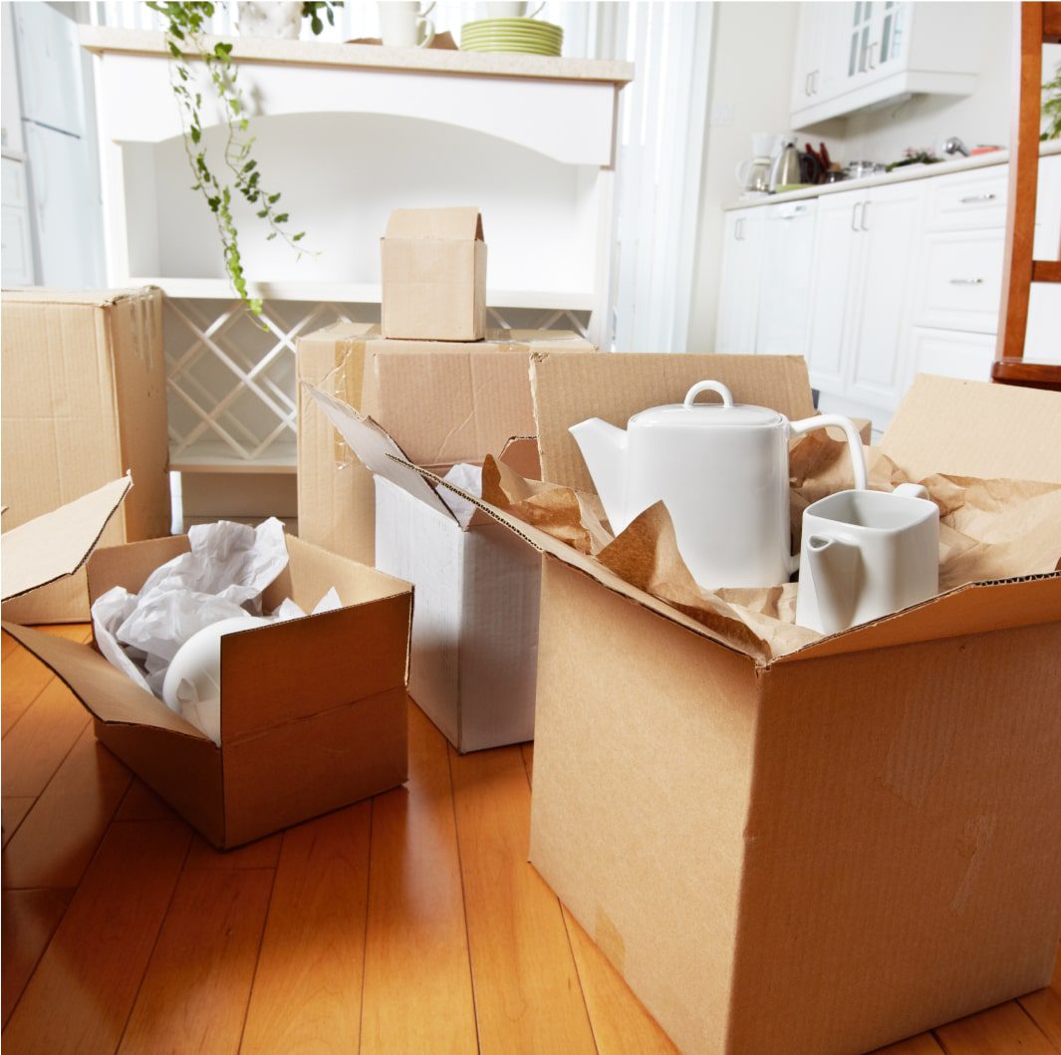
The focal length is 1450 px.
Comparing how far the teapot lid and the crumpled white tissue paper at pixel column 193, row 598 are from the camera, the farther is the crumpled white tissue paper.
Of the two objects, the white cardboard box at pixel column 454, row 597 and the teapot lid, the larger is the white cardboard box.
